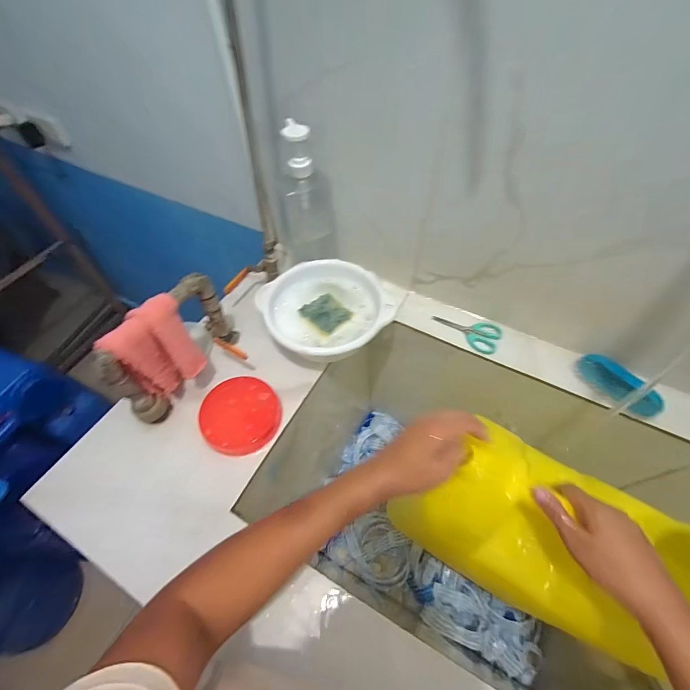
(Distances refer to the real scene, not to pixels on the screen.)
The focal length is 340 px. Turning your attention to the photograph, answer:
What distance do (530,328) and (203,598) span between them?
0.597m

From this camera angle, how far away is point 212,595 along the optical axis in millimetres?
282

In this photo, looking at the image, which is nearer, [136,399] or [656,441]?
[136,399]

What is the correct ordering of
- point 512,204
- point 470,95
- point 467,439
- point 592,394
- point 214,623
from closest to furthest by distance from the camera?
point 214,623, point 467,439, point 470,95, point 512,204, point 592,394

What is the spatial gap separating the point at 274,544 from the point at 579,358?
0.542m

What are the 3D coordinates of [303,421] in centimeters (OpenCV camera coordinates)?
(-7.1, 13.1, 58.4)

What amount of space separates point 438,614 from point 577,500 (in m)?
0.452

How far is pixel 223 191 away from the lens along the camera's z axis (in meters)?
1.178

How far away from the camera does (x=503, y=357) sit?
0.612m

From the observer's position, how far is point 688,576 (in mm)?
378

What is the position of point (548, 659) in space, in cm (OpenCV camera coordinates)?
(38.9, 60.1, 65.3)

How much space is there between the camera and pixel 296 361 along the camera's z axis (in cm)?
58.4

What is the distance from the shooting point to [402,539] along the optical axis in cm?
76.6

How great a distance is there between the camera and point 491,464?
1.237ft

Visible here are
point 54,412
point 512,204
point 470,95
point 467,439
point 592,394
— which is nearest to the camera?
point 467,439

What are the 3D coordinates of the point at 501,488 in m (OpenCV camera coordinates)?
(0.169, 0.155, 0.368)

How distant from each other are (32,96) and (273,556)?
1.220 metres

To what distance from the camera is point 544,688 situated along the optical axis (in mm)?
625

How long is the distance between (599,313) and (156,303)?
0.645 m

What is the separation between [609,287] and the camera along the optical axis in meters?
0.497

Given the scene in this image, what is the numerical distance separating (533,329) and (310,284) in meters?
0.403

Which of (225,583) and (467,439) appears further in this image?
(467,439)

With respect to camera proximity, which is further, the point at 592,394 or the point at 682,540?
the point at 592,394
